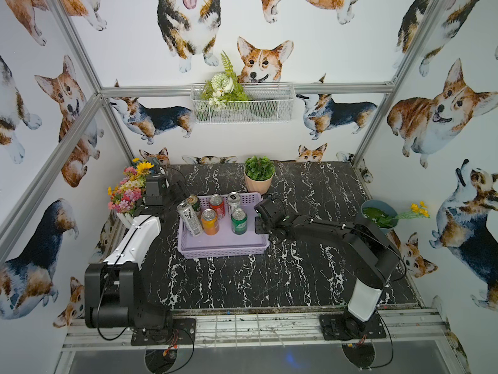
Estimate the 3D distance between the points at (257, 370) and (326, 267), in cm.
41.4
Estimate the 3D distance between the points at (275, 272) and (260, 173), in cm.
40.7
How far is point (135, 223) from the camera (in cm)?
57.9
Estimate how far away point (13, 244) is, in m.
0.536
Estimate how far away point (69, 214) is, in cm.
77.2
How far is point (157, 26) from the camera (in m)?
0.789
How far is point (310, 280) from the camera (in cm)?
85.8
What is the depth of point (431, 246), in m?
0.812
